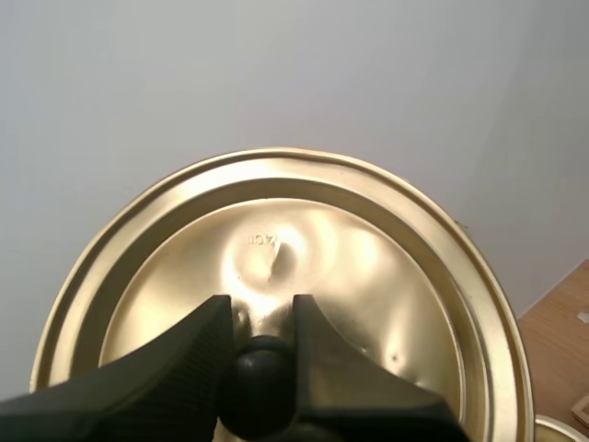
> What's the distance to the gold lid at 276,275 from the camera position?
13.6 centimeters.
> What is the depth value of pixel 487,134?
45.5 centimeters.
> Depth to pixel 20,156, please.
32.7 centimeters.
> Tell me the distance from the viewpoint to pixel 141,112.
34.3 centimeters.
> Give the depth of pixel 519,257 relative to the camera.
55.7 centimeters.
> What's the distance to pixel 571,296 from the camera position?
57.7 centimeters.
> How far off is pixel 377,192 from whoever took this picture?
13.7 centimeters.
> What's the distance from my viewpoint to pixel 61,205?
35.5 centimeters.
